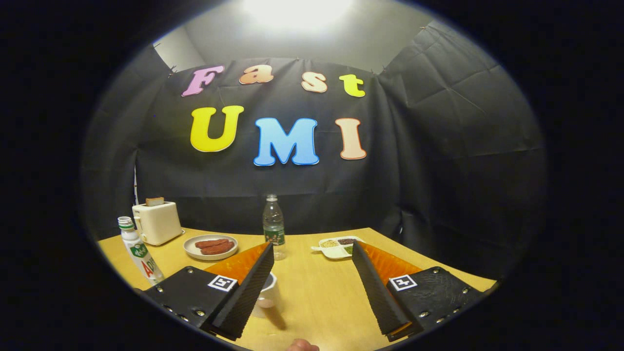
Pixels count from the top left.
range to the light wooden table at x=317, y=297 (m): 0.239
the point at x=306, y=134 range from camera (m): 0.842
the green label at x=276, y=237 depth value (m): 0.419
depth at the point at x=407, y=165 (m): 0.906
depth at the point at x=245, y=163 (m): 0.746
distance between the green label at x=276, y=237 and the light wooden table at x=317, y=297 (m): 0.231
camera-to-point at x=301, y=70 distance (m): 0.854
